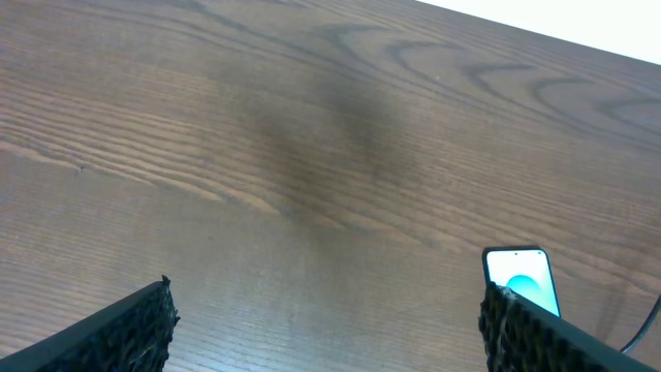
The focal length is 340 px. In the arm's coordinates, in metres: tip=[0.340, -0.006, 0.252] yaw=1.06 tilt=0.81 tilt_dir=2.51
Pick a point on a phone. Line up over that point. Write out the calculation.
Phone: at (517, 265)
Going straight down, the gripper lands at: (296, 305)
Error right in the picture ≈ 0.240 m
Error up in the picture ≈ 0.044 m
Picture right, in the arm's axes = (cos(yaw), sin(yaw)) = (cos(1.06), sin(1.06)) = (0.489, 0.872)
Picture up, in the arm's axes = (-sin(yaw), cos(yaw)) = (-0.872, 0.489)
Move = error right × picture right + error up × picture up = 0.240 × (0.489, 0.872) + 0.044 × (-0.872, 0.489) = (0.079, 0.231) m
Goal = tip + move = (0.340, -0.006) + (0.079, 0.231) = (0.419, 0.225) m
Distance to move = √(0.079² + 0.231²) = 0.244 m
Lined up before the move (within 0.02 m)? 0.244 ≥ 0.02, so no
